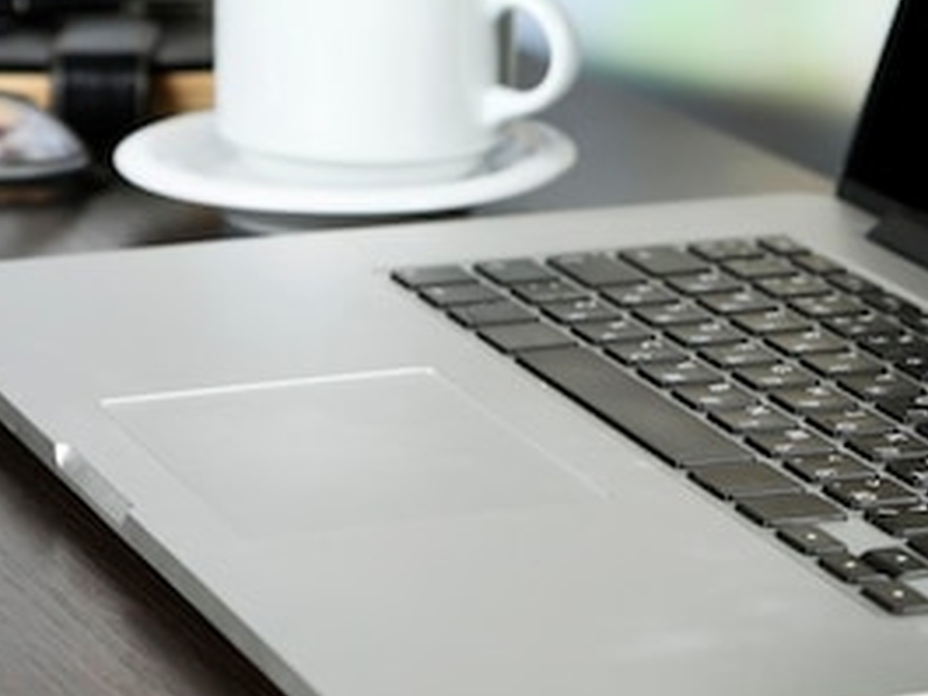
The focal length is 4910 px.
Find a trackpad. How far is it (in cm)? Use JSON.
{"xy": [341, 452], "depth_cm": 103.8}
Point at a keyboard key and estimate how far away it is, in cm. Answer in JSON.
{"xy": [632, 407], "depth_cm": 106.7}
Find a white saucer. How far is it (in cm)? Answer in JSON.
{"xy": [323, 201], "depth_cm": 125.6}
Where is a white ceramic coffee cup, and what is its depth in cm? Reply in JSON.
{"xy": [376, 40], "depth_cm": 127.2}
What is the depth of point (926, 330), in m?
1.134
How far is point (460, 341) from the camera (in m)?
1.120
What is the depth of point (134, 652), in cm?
97.1
